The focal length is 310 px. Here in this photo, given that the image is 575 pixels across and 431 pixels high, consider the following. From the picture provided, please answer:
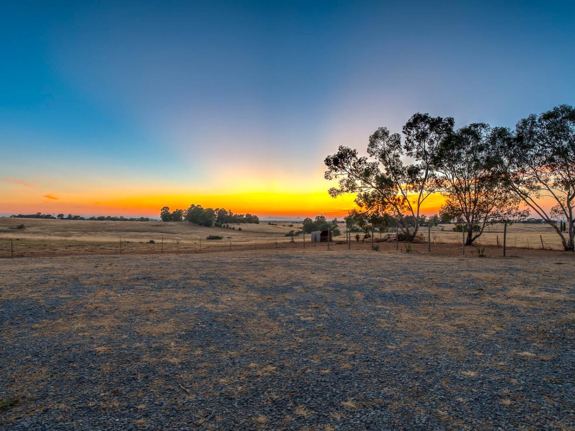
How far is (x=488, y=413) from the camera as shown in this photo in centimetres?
330

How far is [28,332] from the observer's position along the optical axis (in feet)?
18.3

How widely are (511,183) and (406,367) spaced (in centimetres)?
2664

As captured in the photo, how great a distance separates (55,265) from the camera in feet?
47.9

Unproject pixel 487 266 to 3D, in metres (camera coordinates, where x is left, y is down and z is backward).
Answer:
(-9.25, 2.39, -14.70)

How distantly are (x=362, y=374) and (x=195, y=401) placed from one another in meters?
2.14

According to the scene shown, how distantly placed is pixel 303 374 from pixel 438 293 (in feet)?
21.2

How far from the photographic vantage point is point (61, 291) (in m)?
8.84

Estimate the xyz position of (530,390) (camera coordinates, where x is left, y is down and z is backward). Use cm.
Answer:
(-289, 208, -379)

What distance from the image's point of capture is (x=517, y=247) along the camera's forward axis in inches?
1145

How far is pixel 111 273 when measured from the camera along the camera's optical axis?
12.3m

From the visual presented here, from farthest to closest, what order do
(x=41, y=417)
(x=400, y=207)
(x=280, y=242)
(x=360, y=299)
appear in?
1. (x=280, y=242)
2. (x=400, y=207)
3. (x=360, y=299)
4. (x=41, y=417)

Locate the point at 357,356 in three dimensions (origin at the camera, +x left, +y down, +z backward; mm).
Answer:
(-1061, 2137, -4735)

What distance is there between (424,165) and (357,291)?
22.9 metres

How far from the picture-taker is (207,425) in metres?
3.03

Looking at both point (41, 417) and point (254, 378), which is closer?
point (41, 417)

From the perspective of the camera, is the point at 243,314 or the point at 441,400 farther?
the point at 243,314

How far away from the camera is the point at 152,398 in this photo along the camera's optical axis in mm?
3492

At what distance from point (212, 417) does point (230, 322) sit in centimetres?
327

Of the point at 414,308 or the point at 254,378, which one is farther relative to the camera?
the point at 414,308

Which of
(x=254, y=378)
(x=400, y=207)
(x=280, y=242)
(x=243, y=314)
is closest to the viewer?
(x=254, y=378)

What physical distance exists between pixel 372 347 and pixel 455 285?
21.6 ft

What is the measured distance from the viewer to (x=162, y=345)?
5.07 metres
